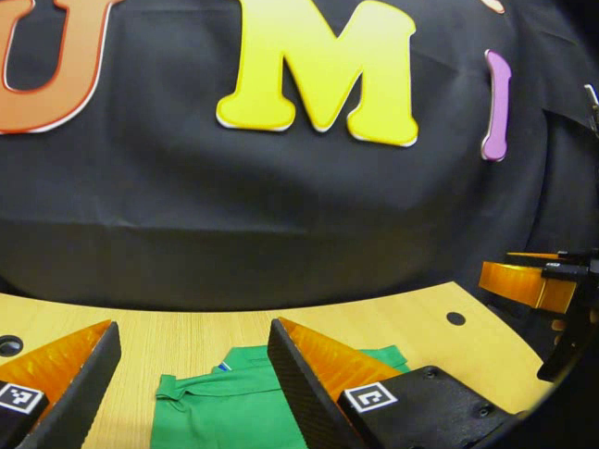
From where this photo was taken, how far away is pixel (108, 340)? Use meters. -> 0.105 meters from the camera.
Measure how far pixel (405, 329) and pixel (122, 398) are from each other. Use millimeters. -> ~457 millimeters
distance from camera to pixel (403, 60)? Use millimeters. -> Roughly 410 millimeters.
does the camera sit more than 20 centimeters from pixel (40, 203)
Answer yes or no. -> yes
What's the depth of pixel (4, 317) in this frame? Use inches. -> Estimated at 10.3 inches.
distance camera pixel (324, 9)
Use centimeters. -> Approximately 34.8 centimeters.
